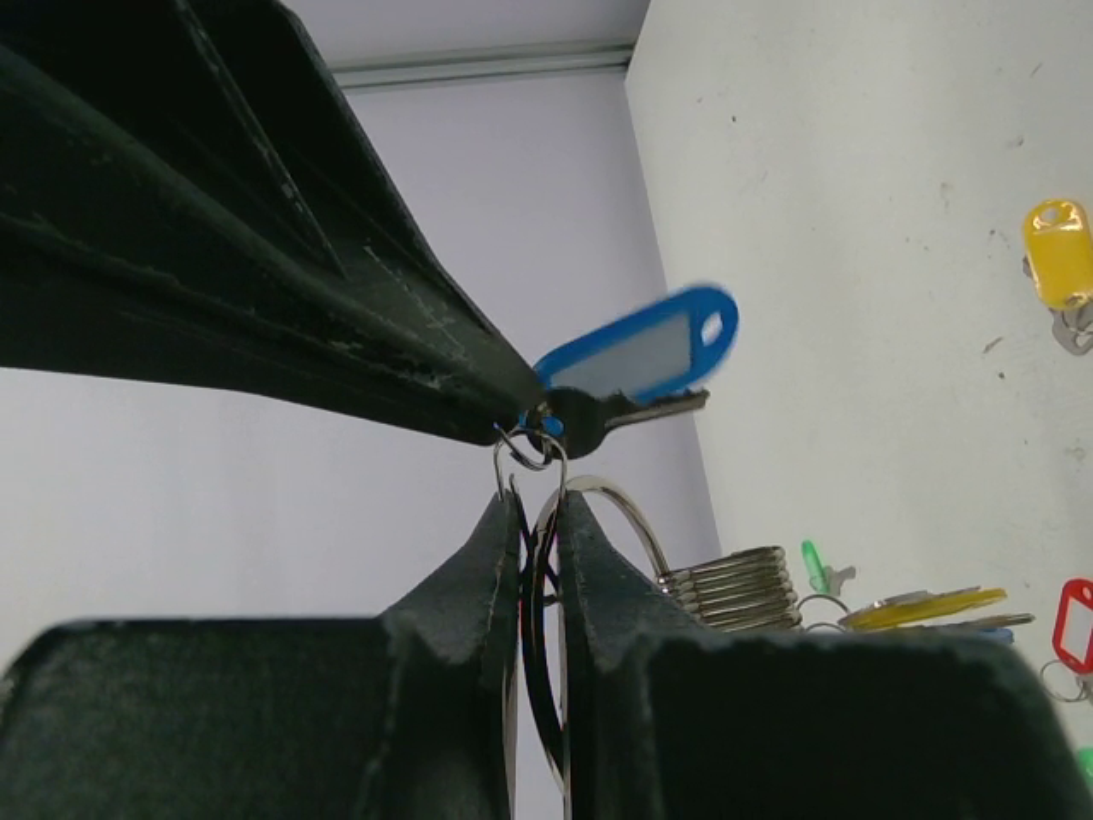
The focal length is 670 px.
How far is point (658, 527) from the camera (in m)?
0.809
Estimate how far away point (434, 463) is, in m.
0.795
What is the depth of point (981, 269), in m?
0.343
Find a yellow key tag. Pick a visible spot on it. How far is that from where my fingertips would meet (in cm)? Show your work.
Where the fingertips would meet: at (547, 498), depth ≈ 14.9 cm
Yellow key tag: at (1056, 226), depth ≈ 29.0 cm
Forward = object depth - fingertip depth = 29.0 - 14.9 = 14.1 cm
Right of the fingertips ≈ 22.3 cm
Down from the fingertips ≈ -10.2 cm
Straight-line distance = √(forward² + right² + down²) = √(14.1² + 22.3² + (-10.2)²) = 28.3 cm
